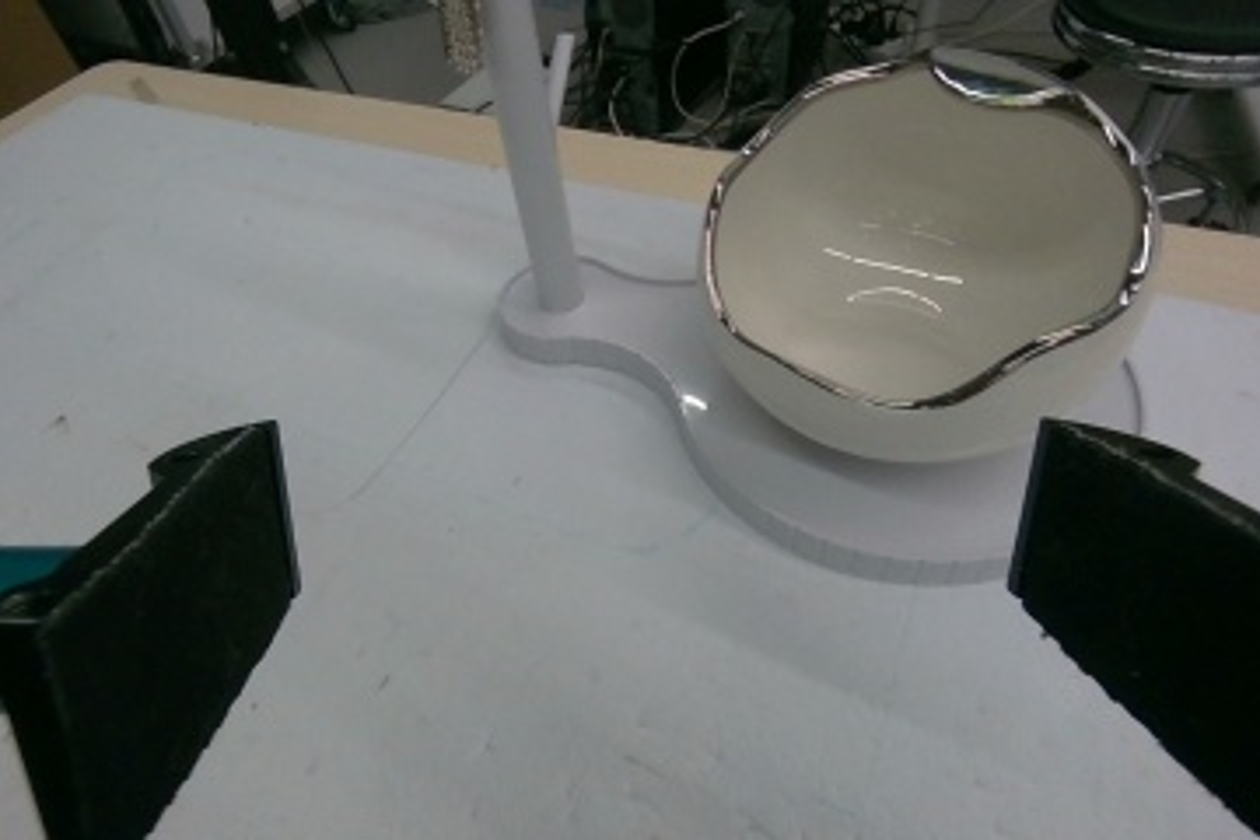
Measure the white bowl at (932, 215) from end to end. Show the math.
True size ≈ 13.2 cm
Opposite edges: (784, 112), (1073, 401)
Apparent size = √((1073 − 784)² + (401 − 112)²) = 409 px
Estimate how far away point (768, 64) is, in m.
1.574
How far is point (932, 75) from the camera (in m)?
0.240
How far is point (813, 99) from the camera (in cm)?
25.9
